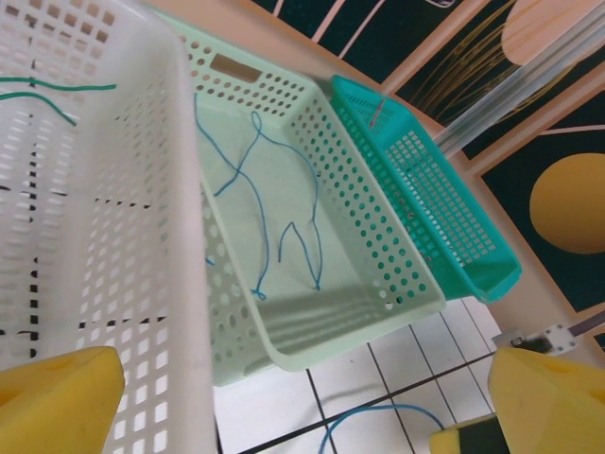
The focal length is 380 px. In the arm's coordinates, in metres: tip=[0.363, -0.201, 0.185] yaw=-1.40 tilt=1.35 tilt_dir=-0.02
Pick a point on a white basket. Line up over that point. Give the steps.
White basket: at (101, 253)
Going straight down, the gripper lands at: (173, 441)
Offset right in the picture ≈ -0.046 m
Offset up in the picture ≈ 0.114 m
Picture right, in the arm's axes = (cos(yaw), sin(yaw)) = (cos(-1.40), sin(-1.40)) = (0.170, -0.985)
Picture up, in the arm's axes = (-sin(yaw), cos(yaw)) = (0.985, 0.170)
Move = offset right × picture right + offset up × picture up = -0.046 × (0.170, -0.985) + 0.114 × (0.985, 0.170) = (0.104, 0.065) m
New position = tip + move = (0.363, -0.201) + (0.104, 0.065) = (0.467, -0.136) m
Length of the move = √(0.104² + 0.065²) = 0.123 m
Lined up already (within 0.02 m)? 0.123 ≥ 0.02, so no
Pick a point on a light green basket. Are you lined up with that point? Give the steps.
Light green basket: at (379, 286)
Going straight down, the gripper lands at: (173, 441)
Offset right in the picture ≈ 0.233 m
Offset up in the picture ≈ 0.229 m
Picture right, in the arm's axes = (cos(yaw), sin(yaw)) = (cos(-1.40), sin(-1.40)) = (0.170, -0.985)
Picture up, in the arm's axes = (-sin(yaw), cos(yaw)) = (0.985, 0.170)
Move = offset right × picture right + offset up × picture up = 0.233 × (0.170, -0.985) + 0.229 × (0.985, 0.170) = (0.265, -0.191) m
New position = tip + move = (0.363, -0.201) + (0.265, -0.191) = (0.628, -0.392) m
Length of the move = √(0.265² + (-0.191)²) = 0.327 m
Lined up (within 0.02 m)? 0.327 ≥ 0.02, so no
